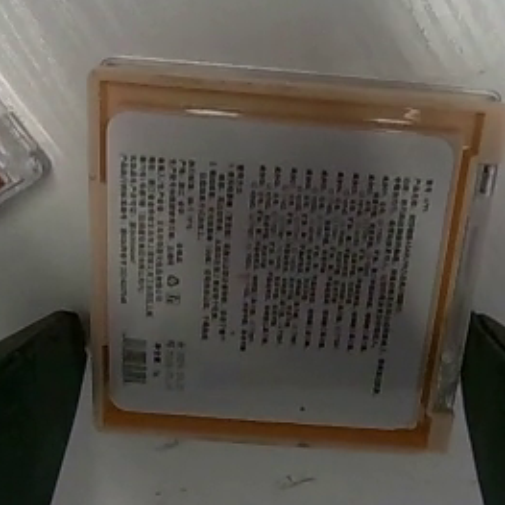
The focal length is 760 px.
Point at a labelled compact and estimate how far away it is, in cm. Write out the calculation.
Position in the image: (285, 285)
Edge pixels: (93, 240), (468, 272)
Span in the image = √((468 − 93)² + (272 − 240)²) = 376 px
Actual span ≈ 6.9 cm
Distance from the camera = focal length × actual span / span in the image = 760 × 6.9 / 376 = 13.9 cm
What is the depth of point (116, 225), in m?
0.13
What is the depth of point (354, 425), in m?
0.15
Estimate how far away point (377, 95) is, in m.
0.13
